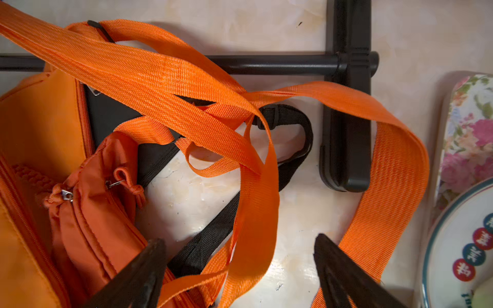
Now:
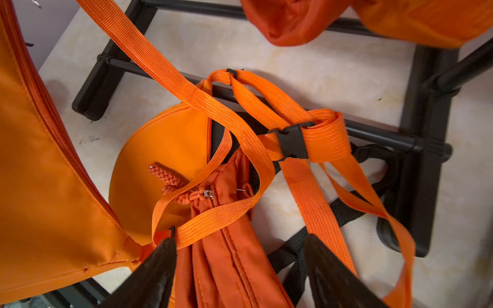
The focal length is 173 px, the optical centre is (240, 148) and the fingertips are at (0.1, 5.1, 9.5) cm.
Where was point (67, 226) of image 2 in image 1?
out of view
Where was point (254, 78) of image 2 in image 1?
[137, 28]
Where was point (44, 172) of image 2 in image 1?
out of view
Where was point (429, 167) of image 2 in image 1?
[357, 86]
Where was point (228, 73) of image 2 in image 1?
[91, 27]
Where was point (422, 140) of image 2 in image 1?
[346, 55]
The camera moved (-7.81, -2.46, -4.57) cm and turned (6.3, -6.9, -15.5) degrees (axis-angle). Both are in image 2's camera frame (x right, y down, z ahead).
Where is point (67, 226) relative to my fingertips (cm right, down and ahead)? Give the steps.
Match in image 1: out of view, so can't triangulate
Depth ≈ 16.6 cm
Right of the camera ≈ -16.6 cm
Down from the camera ≈ 7.1 cm
Offset = (right, down, depth) - fingertips = (-16.6, 7.1, 16.6) - (0.1, 5.1, 9.5) = (-16.7, 2.0, 7.1) cm
Would the fingertips close on that exact spot? no
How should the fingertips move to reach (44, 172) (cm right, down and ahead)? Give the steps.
Match in image 1: out of view, so can't triangulate
Depth ≈ 15.4 cm
Right of the camera = (x - centre x) · depth / focal length = (44 - 240) · 15.4 / 173 = -17.4 cm
Down from the camera = (y - centre y) · depth / focal length = (172 - 148) · 15.4 / 173 = 2.1 cm
Offset = (right, down, depth) - fingertips = (-17.4, 2.1, 15.4) - (0.1, 5.1, 9.5) = (-17.5, -3.0, 5.9) cm
Would the fingertips close on that exact spot? no
